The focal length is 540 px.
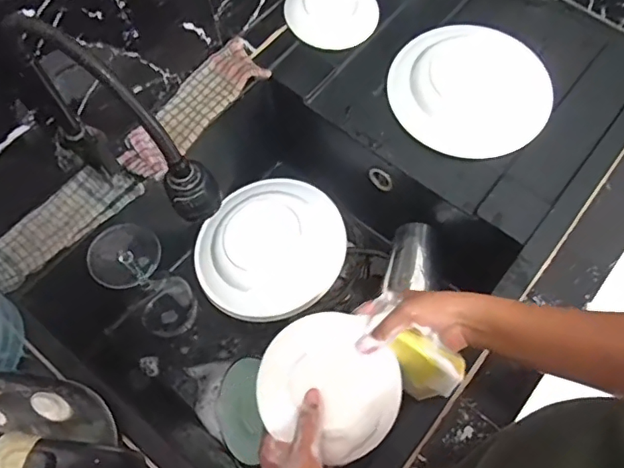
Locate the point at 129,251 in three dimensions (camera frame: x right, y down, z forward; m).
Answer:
(-0.210, 0.020, 0.634)

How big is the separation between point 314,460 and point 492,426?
0.694ft

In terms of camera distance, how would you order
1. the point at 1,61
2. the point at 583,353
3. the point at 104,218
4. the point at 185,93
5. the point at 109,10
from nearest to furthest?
1. the point at 583,353
2. the point at 1,61
3. the point at 109,10
4. the point at 104,218
5. the point at 185,93

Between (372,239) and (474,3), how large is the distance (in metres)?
0.41

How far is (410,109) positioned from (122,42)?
0.37 m

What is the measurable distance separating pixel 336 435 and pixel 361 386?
0.05 m

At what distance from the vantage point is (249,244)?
78.2cm

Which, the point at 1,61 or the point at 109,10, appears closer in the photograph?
the point at 1,61

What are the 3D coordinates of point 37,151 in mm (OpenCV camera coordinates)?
(-357, -108, 724)

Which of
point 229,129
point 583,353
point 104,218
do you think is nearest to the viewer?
point 583,353

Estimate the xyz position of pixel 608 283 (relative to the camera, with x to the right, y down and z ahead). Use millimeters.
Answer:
(869, 144, 1522)

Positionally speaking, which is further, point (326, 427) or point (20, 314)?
point (20, 314)

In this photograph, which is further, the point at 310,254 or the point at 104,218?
the point at 310,254

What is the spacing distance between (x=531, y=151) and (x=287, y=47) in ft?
1.25

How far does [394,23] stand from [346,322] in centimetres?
59.3

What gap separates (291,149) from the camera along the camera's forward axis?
0.83 meters

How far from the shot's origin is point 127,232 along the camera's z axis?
2.070ft

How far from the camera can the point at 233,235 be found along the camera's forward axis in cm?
79.0

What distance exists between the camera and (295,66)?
78.5 cm

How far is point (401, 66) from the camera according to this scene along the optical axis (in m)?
0.77

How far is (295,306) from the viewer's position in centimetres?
77.1

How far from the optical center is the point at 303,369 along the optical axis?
0.50 m

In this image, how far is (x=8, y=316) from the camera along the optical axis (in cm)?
62.8
